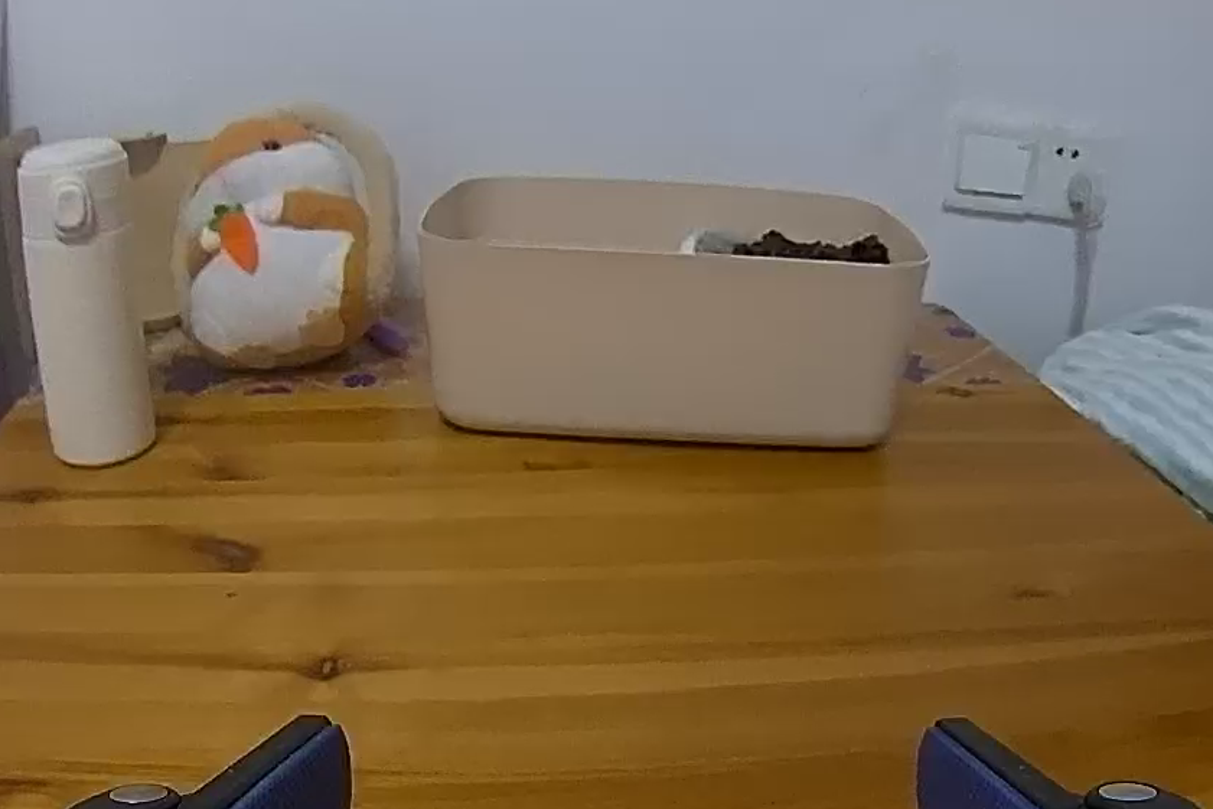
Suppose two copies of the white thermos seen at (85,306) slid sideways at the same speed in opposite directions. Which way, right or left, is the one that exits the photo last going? right
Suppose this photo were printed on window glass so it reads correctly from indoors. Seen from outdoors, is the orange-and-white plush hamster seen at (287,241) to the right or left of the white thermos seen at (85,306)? left
